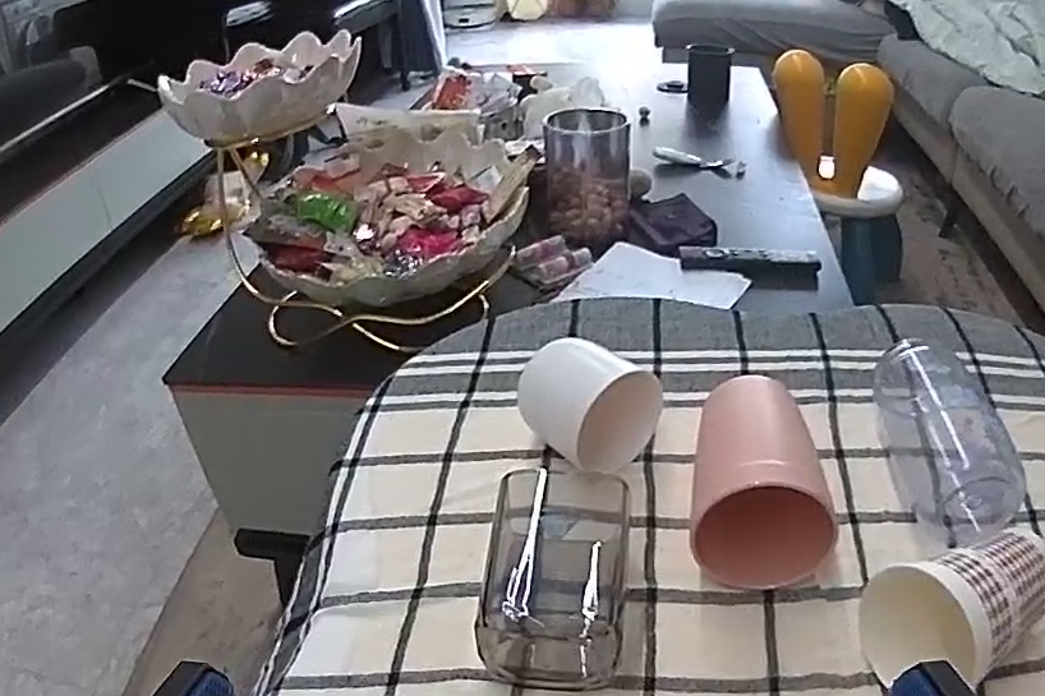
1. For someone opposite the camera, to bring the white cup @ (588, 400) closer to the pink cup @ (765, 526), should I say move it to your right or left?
Left
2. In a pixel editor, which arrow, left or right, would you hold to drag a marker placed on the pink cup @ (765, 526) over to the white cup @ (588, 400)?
Left
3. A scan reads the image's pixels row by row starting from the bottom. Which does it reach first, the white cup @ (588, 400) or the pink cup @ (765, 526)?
The pink cup
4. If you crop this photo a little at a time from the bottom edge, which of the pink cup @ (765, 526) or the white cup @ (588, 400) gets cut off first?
The pink cup
